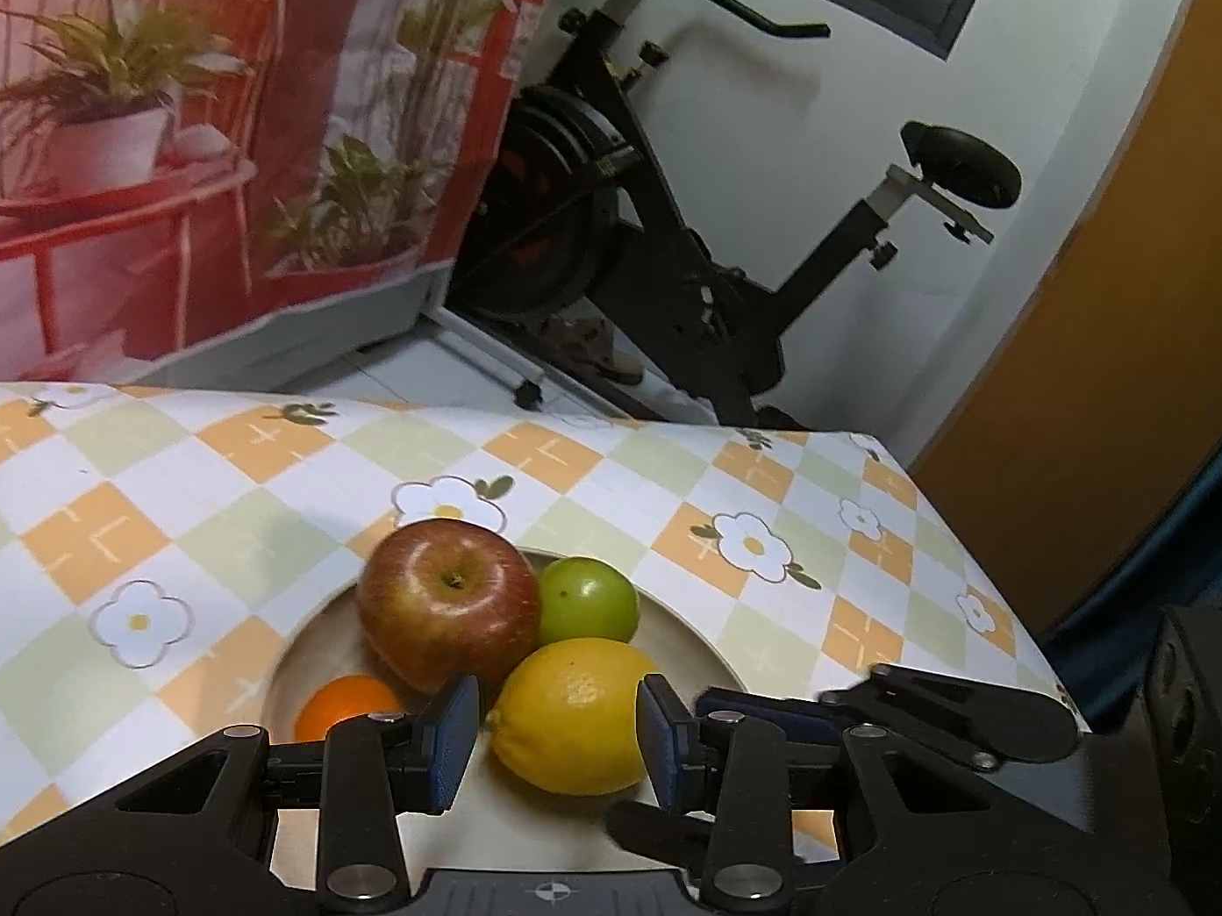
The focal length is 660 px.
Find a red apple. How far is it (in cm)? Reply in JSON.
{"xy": [447, 596], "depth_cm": 21.4}
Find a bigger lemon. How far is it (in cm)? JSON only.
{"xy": [560, 722], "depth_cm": 20.1}
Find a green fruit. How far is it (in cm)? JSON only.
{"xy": [589, 599], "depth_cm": 25.1}
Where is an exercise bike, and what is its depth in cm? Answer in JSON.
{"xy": [550, 239], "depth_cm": 117.6}
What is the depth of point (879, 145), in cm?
100.3
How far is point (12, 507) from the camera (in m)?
0.233
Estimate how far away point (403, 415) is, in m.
0.375
